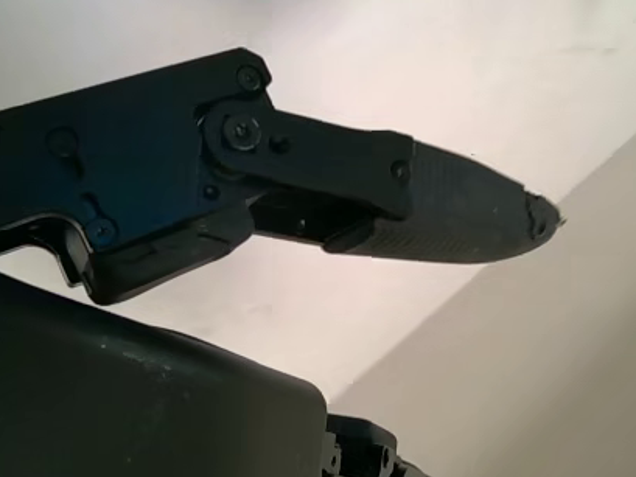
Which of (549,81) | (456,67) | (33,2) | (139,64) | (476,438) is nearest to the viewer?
(33,2)

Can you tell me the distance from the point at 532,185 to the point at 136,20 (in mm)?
467

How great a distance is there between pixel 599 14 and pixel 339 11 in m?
0.302

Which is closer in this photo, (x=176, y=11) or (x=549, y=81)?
(x=176, y=11)

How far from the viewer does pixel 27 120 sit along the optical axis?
2.83 inches

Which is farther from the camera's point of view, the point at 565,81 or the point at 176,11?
the point at 565,81

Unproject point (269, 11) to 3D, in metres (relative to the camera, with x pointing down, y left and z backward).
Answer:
(-0.105, 0.022, -0.280)

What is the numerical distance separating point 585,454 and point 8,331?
68.1cm

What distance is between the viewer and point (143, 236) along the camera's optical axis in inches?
3.12

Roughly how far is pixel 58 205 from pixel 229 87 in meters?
0.030

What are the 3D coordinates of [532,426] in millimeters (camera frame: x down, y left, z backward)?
(191, -217, -633)

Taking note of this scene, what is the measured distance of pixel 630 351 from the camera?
0.673 metres

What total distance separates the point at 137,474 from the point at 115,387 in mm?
10

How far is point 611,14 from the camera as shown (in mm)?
521

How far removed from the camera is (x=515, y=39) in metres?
0.439

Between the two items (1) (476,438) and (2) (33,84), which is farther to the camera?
(1) (476,438)

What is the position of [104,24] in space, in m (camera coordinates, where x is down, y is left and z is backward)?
(-0.082, 0.082, -0.229)

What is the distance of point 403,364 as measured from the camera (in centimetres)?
61.2

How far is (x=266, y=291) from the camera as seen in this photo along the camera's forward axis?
0.403 metres

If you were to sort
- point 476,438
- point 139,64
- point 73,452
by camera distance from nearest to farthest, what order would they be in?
point 73,452 → point 139,64 → point 476,438

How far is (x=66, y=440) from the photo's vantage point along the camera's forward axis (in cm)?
5.9

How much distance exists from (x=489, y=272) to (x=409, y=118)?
298 millimetres

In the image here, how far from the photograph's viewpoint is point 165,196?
8.1 cm
